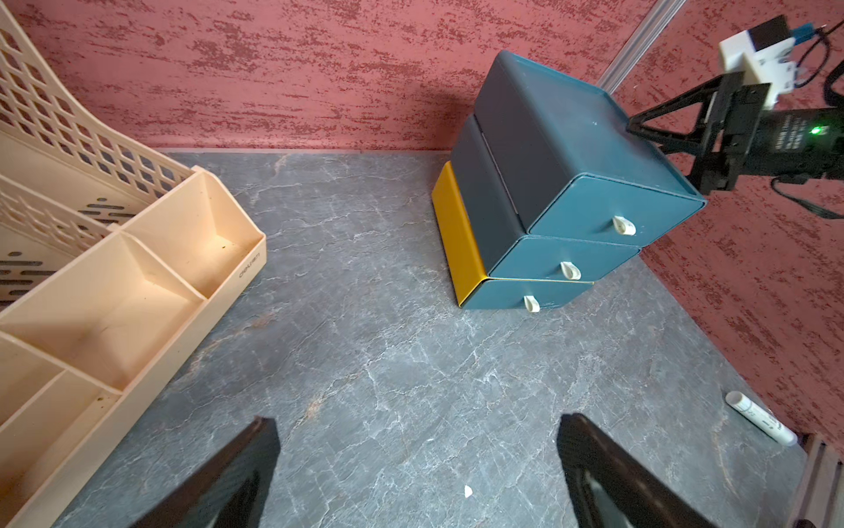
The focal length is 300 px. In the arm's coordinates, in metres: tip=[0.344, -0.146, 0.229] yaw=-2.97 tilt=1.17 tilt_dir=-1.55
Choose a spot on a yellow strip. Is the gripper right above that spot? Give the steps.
Yellow strip: at (467, 270)
Where the gripper would land: (332, 483)
Error right in the picture: about 0.126 m
Error up in the picture: about 0.211 m
Picture right, in the arm's axes = (cos(yaw), sin(yaw)) = (cos(-2.97), sin(-2.97)) = (-0.985, -0.171)
Picture up, in the arm's axes = (-sin(yaw), cos(yaw)) = (0.171, -0.985)
Move = error right * picture right + error up * picture up = 0.126 * (-0.985, -0.171) + 0.211 * (0.171, -0.985) = (-0.088, -0.229) m
Target = tip + move = (0.344, -0.146) + (-0.088, -0.229) = (0.256, -0.375) m
Length of the move = sqrt((-0.088)^2 + (-0.229)^2) = 0.245 m
Lined up (within 0.02 m)? 0.245 >= 0.02, so no
